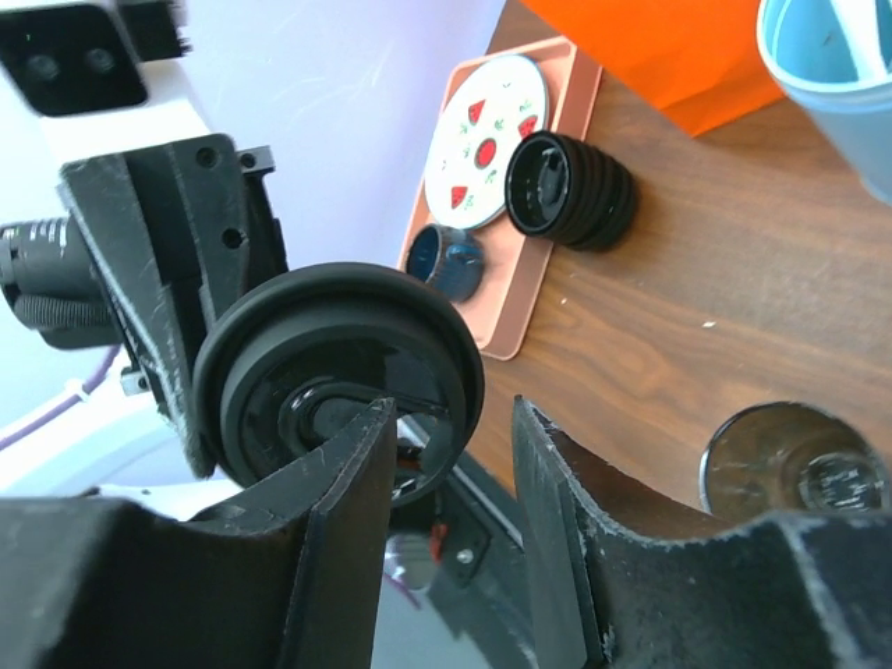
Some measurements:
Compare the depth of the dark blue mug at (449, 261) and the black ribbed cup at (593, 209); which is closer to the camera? the black ribbed cup
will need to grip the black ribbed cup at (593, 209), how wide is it 4.7 inches
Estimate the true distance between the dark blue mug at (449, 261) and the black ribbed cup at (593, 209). 6.8 inches
